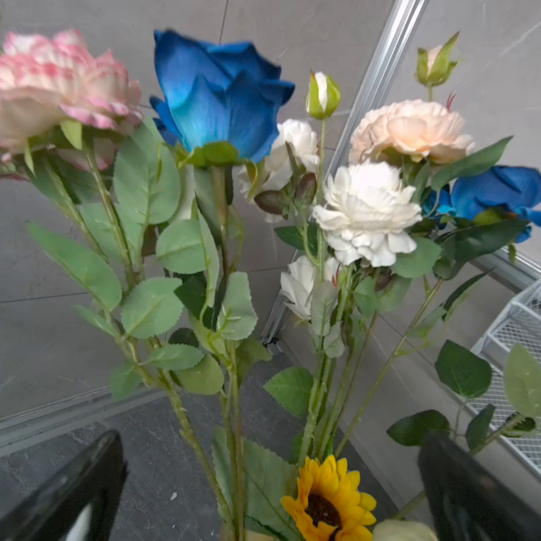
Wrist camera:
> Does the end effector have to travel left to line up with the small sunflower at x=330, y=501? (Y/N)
N
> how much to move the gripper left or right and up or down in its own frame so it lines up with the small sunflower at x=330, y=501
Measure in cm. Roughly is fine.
right 4 cm; down 17 cm
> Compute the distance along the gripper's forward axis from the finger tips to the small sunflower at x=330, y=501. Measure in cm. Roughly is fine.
around 8 cm
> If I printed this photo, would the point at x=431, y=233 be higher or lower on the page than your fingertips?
higher
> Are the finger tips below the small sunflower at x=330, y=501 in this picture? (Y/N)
N
